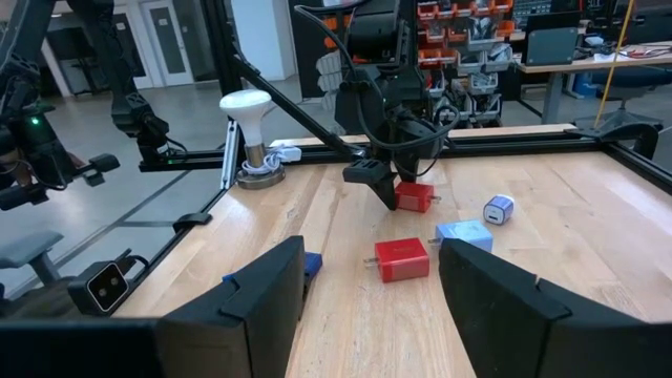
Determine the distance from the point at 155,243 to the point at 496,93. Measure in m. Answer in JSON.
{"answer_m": 2.369}
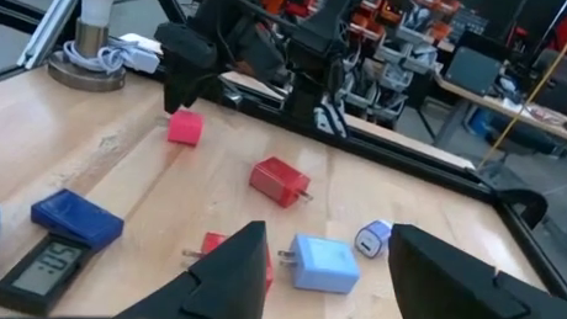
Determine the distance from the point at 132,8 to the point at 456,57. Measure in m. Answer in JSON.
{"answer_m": 2.516}
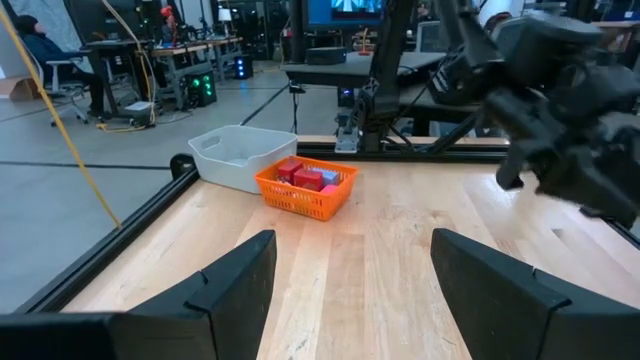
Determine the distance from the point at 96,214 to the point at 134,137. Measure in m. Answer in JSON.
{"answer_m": 1.740}
